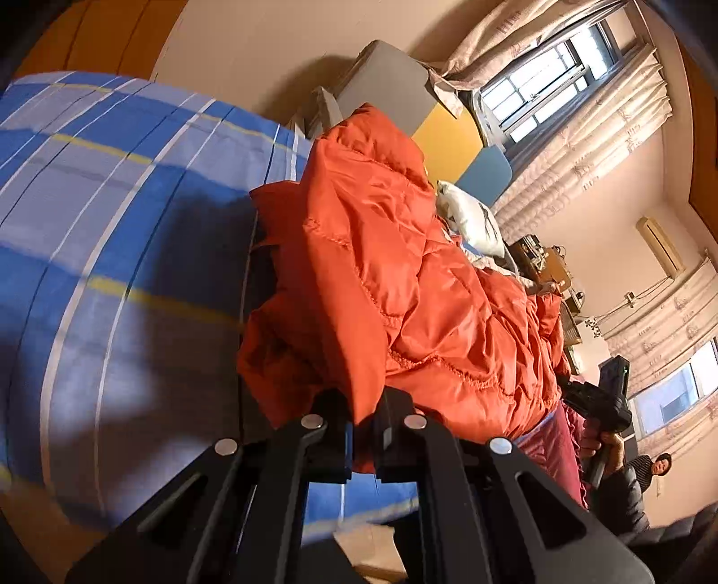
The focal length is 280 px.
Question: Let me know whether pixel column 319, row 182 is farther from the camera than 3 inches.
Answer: yes

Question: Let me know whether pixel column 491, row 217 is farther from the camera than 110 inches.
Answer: no

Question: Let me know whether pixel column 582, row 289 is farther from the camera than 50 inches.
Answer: yes

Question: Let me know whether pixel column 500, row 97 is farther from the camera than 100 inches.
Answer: no

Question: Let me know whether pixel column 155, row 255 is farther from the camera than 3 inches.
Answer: yes

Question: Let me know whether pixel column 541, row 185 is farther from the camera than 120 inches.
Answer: no

